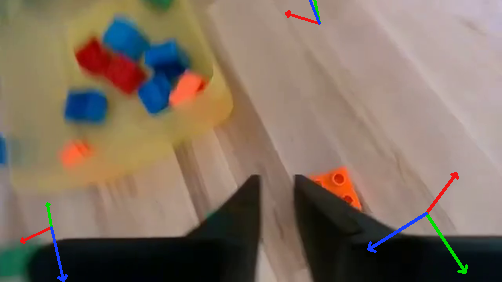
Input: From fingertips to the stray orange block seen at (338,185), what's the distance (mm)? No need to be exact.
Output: ~94 millimeters
